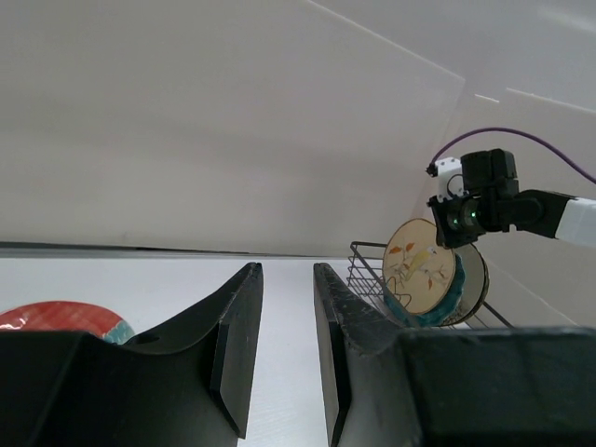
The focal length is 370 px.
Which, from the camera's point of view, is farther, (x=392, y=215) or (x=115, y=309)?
(x=392, y=215)

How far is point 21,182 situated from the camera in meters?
0.619

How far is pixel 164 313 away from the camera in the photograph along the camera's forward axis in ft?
2.048

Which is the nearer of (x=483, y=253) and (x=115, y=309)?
(x=115, y=309)

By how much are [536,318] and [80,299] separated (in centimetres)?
93.3

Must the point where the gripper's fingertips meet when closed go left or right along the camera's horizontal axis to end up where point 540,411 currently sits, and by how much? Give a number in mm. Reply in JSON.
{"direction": "right", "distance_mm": 26}

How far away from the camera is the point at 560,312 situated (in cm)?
78.2

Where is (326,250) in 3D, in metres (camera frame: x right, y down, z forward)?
(0.072, 0.062, 1.032)

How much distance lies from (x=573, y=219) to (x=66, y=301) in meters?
0.716

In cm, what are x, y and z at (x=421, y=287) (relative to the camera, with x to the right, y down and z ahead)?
(24.8, 12.0, 74.7)

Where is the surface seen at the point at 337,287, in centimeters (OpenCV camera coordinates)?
(1.1, 1.8, 11.1)

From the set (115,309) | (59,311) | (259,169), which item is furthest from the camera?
(259,169)

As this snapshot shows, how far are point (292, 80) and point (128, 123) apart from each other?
1.074ft

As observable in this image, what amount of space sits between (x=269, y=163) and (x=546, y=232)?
0.540 m

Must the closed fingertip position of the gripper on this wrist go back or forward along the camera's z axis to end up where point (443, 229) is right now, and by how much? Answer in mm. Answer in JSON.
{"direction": "forward", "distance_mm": 472}

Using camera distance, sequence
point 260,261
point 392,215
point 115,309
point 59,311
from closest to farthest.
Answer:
1. point 59,311
2. point 115,309
3. point 260,261
4. point 392,215

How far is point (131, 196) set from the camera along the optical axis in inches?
28.13

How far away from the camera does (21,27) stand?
0.520 metres

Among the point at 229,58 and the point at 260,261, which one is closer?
the point at 229,58

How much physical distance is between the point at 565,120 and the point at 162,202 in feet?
2.856

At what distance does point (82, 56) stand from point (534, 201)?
70.1 centimetres

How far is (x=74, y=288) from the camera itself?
0.611 m

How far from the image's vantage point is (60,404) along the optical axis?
0.103ft

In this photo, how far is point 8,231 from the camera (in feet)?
2.129

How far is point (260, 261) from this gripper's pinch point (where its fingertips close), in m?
0.731

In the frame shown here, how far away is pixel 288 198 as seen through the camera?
884 millimetres

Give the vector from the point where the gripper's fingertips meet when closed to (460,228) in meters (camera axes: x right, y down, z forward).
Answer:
(0.263, -0.017, 0.435)
